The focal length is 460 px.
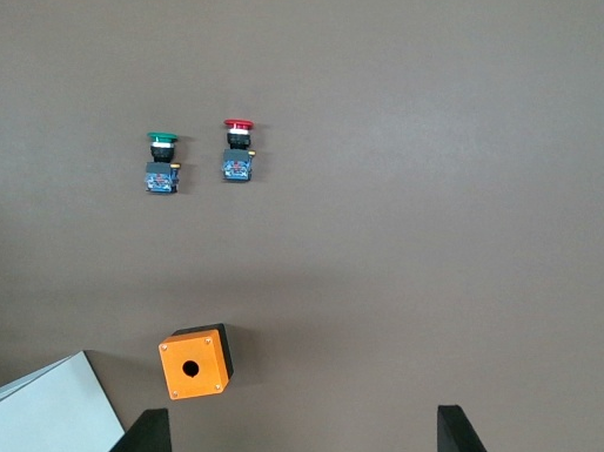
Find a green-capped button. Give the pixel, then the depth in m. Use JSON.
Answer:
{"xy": [162, 160], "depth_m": 0.622}

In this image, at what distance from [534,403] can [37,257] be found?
0.74 m

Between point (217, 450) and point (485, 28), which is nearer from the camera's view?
point (485, 28)

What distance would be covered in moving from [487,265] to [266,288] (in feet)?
1.02

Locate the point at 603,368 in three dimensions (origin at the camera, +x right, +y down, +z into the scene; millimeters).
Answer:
(430, 203, 607)

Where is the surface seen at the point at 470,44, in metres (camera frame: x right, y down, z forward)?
(0.222, -0.239, 0.594)

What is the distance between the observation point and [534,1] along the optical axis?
582mm

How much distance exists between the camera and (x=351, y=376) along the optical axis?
2.101 ft

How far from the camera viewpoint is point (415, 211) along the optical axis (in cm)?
61.6

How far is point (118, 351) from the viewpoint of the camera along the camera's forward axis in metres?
0.67

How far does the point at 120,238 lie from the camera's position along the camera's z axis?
0.66 meters

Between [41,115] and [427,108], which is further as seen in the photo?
[41,115]

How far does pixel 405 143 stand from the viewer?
61.1 centimetres

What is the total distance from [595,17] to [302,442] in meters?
0.71

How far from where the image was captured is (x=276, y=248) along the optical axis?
2.091 feet

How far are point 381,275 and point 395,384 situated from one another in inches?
6.36

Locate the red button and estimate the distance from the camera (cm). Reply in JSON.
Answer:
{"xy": [237, 146], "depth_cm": 61.3}

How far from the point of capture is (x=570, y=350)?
0.61 m

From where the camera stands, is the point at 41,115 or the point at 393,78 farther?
the point at 41,115
